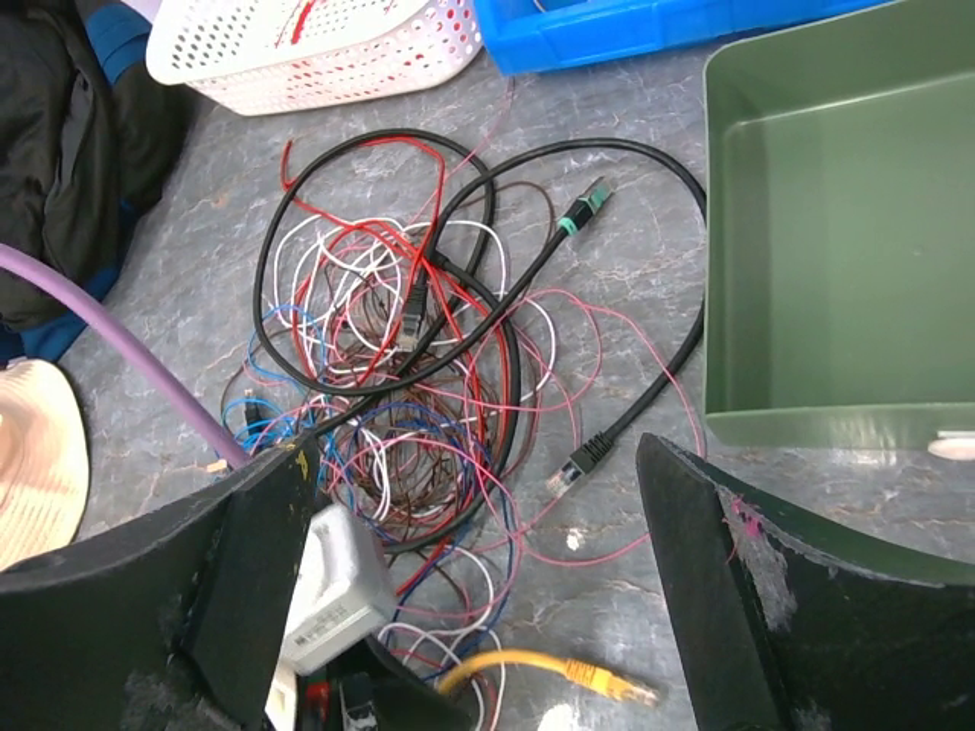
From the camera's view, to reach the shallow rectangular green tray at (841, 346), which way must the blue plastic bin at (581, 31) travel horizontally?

Right.

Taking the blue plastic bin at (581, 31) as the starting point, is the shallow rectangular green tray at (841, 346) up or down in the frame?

Down.

